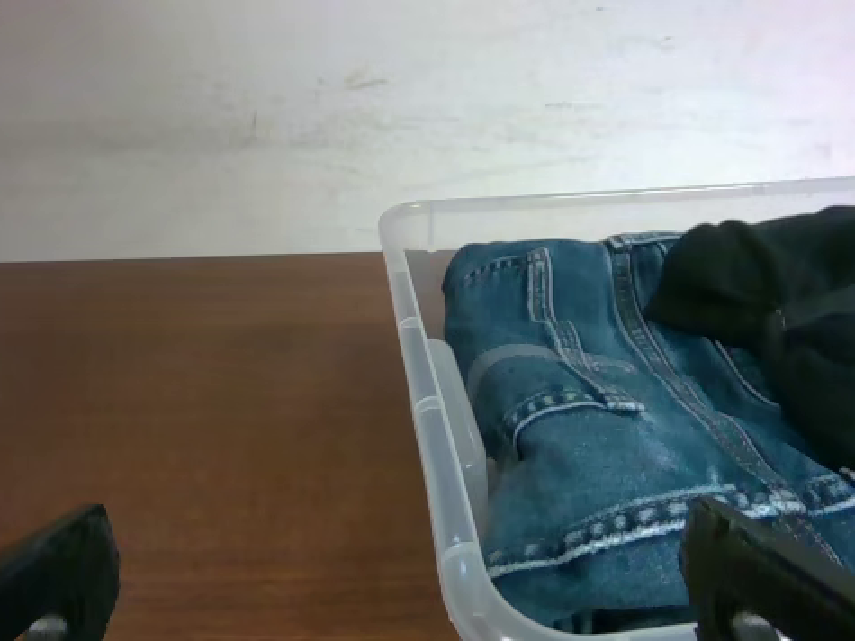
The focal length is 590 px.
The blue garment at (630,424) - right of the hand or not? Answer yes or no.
yes
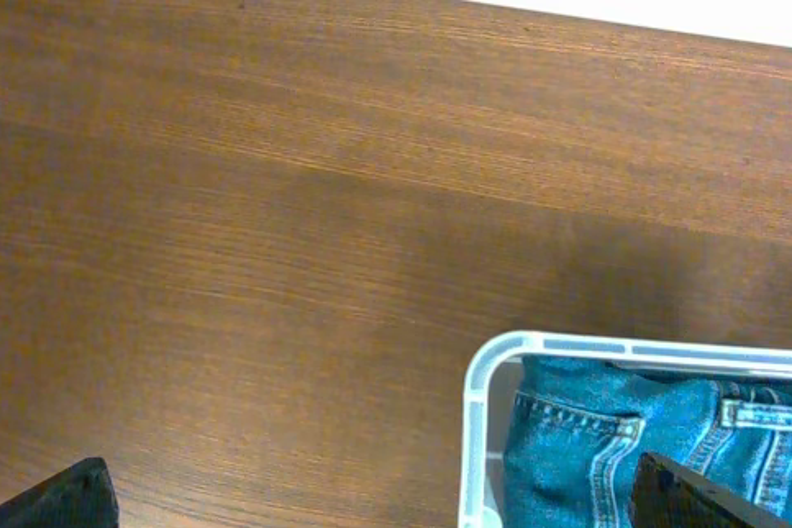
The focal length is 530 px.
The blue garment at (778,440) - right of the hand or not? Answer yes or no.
yes
